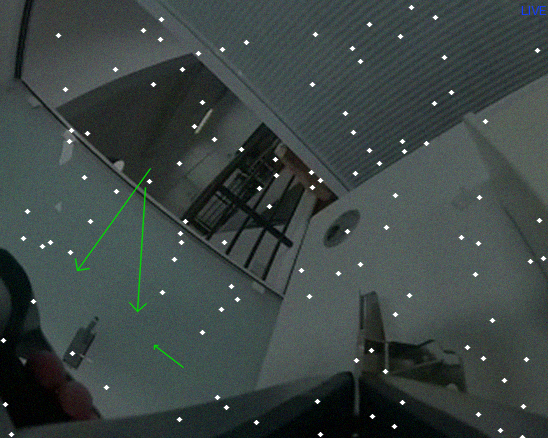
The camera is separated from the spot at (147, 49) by 2.4 meters.
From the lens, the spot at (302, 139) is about 1.0 meters away.
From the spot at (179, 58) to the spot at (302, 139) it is 2.5 meters.
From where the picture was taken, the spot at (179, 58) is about 2.7 meters away.
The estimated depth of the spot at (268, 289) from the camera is 1.8 meters.
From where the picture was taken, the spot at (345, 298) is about 0.3 meters away.
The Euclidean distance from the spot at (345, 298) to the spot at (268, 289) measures 1.6 meters.
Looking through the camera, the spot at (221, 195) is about 2.5 meters away.
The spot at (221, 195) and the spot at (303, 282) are 2.2 meters apart.
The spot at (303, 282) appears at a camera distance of 0.4 meters.
